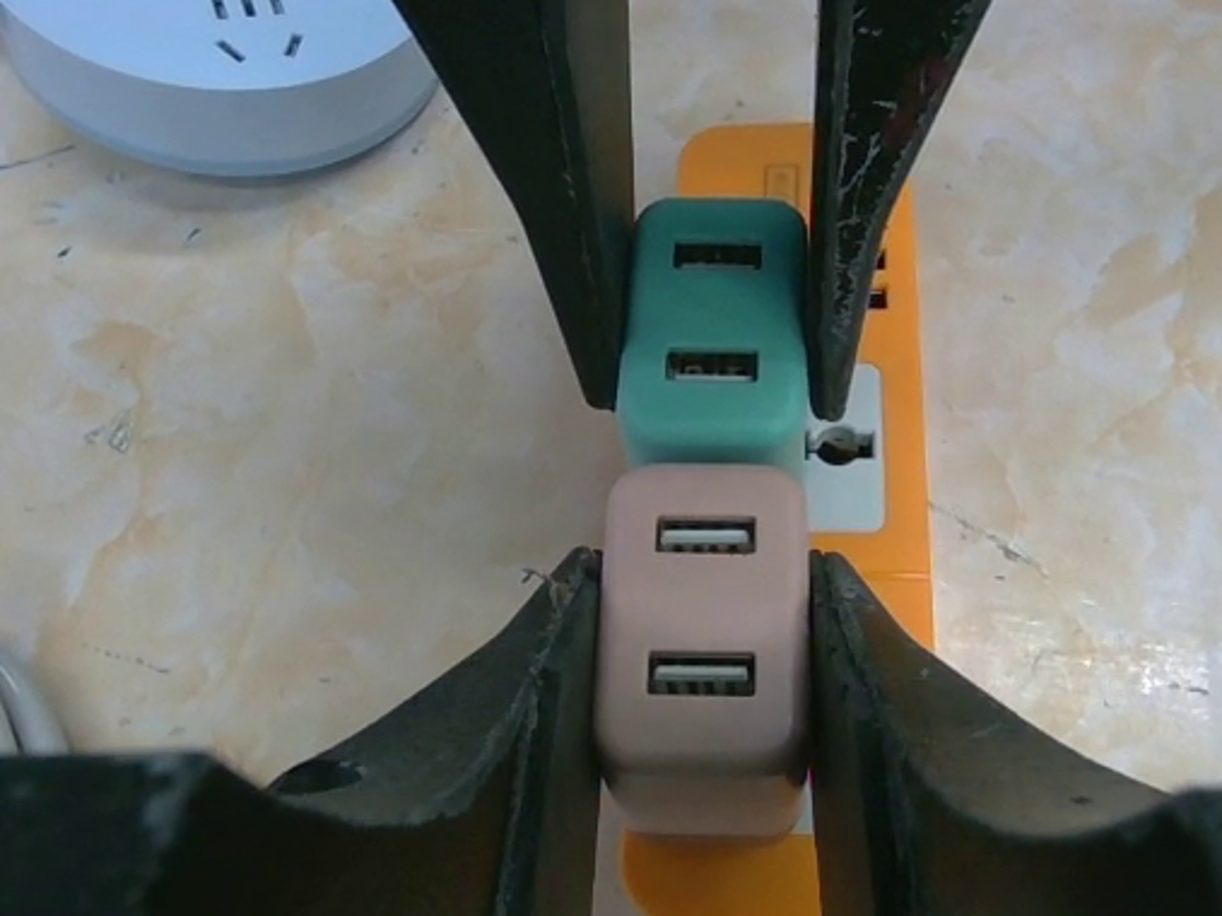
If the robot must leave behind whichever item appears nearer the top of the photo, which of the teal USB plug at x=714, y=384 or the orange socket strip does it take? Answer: the orange socket strip
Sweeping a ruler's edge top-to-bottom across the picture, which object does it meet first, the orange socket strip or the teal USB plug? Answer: the teal USB plug
